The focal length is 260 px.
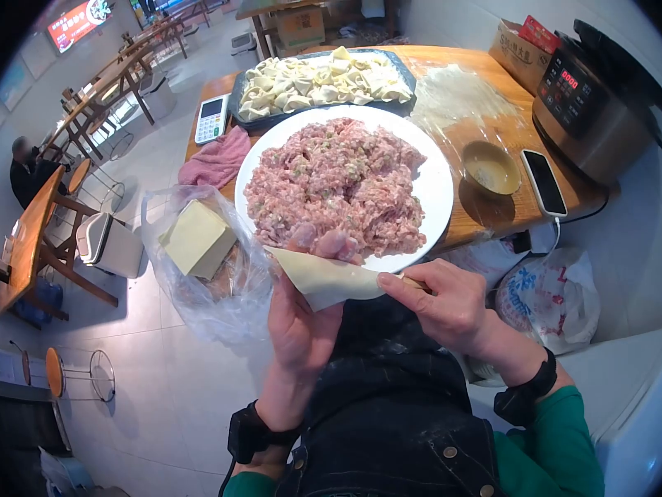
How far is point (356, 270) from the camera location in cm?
20.9

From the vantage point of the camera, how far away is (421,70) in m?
0.56

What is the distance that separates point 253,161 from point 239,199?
81 millimetres

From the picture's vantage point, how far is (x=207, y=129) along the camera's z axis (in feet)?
1.59

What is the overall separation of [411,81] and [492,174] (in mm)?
294

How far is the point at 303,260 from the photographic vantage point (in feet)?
0.65

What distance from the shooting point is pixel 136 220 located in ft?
4.70

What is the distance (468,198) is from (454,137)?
0.15m

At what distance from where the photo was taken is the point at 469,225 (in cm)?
37.6

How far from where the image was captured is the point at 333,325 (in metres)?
0.24

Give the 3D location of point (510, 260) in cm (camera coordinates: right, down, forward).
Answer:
(65.6, 3.9, 76.8)

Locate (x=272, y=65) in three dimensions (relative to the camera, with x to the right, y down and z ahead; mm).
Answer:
(-159, -476, 524)

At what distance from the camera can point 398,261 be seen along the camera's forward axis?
13.21 inches

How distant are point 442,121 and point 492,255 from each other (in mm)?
549

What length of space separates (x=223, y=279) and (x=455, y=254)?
31.04 inches

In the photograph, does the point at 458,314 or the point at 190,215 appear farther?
the point at 190,215

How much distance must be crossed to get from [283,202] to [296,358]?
202mm

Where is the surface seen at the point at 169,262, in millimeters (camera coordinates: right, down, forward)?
(-274, 20, 368)

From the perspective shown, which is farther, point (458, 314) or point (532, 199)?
point (532, 199)

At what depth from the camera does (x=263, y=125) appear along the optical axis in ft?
1.56
